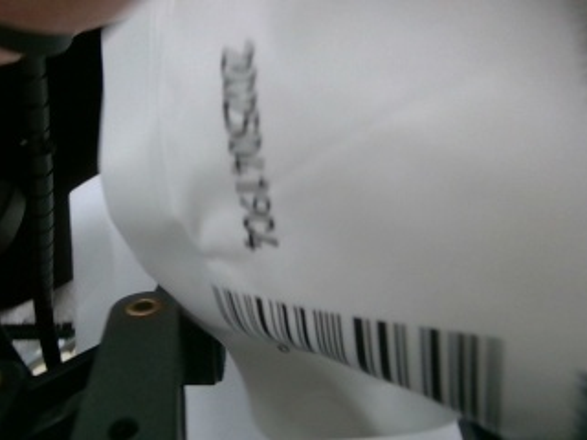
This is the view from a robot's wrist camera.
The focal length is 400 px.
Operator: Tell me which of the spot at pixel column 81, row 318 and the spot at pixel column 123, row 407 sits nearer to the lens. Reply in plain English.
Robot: The spot at pixel column 123, row 407 is closest.
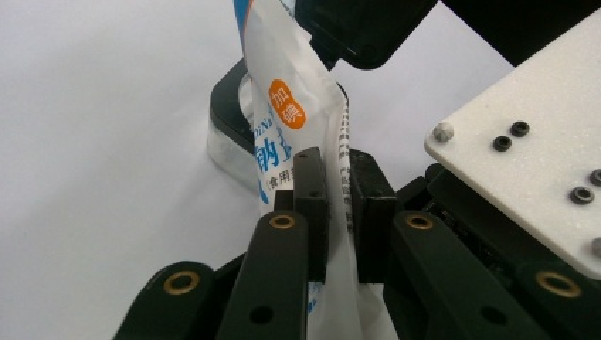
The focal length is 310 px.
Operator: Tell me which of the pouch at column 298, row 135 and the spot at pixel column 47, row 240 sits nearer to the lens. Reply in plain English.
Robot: The pouch at column 298, row 135 is closest.
